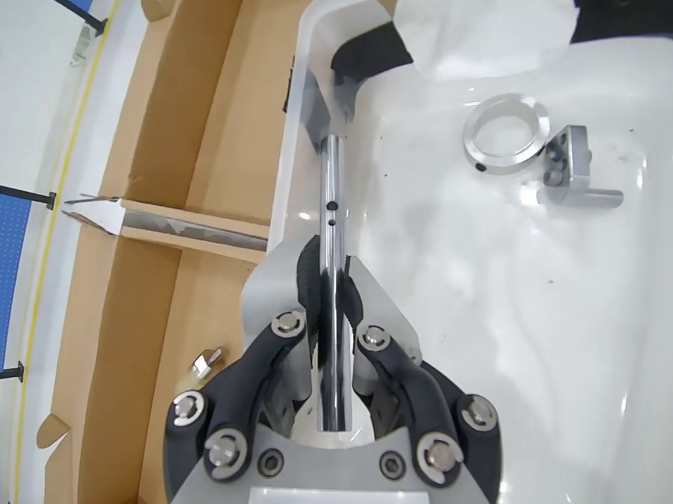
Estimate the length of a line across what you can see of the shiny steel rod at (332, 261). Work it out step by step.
Real size ≈ 13.5 cm
Opposite edges: (331, 134), (334, 431)
Apparent size = √((334 − 331)² + (431 − 134)²) = 297 px
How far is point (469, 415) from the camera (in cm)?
7.0
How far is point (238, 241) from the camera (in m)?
0.204
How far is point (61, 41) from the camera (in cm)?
194.7
